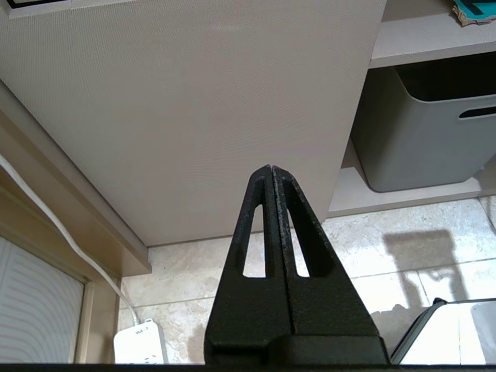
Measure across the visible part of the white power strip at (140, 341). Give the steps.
True size ~ 10.6 cm
Endpoints: (113, 344), (164, 340)
Size in the image = sqrt((164 - 113)**2 + (344 - 340)**2) = 51 px
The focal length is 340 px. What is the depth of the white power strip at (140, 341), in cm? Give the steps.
Depth = focal length * true size / size in the image = 340 * 10.6 / 51 = 70.7 cm
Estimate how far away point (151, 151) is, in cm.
47.8
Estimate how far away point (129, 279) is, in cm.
78.6
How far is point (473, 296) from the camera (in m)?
0.68
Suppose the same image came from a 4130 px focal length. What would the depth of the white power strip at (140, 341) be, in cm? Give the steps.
Depth = focal length * true size / size in the image = 4130 * 10.6 / 51 = 858.4 cm
